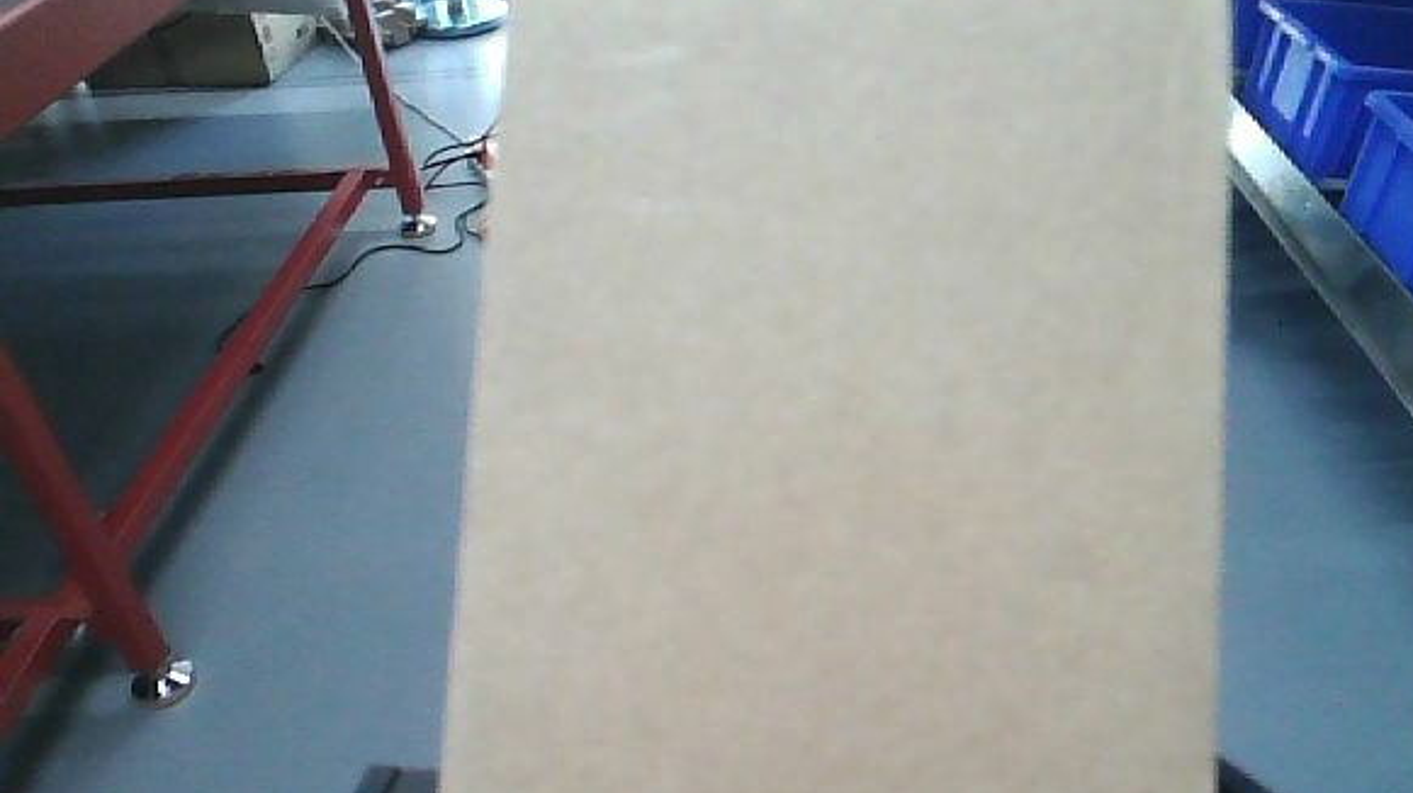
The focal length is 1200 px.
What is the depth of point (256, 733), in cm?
121.2
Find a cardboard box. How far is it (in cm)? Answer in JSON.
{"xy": [828, 580], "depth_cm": 7.9}
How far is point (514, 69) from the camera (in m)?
0.081
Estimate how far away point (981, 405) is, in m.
0.080
